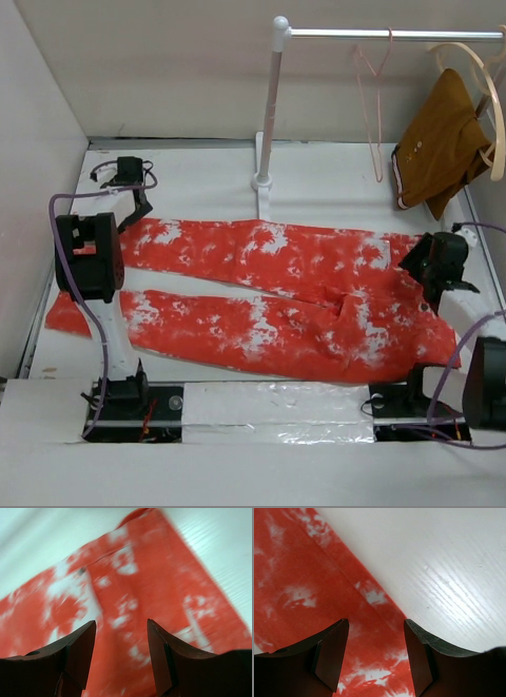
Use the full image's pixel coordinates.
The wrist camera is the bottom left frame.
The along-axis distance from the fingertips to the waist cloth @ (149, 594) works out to 4 cm.
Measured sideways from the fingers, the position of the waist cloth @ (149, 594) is 3 cm right.
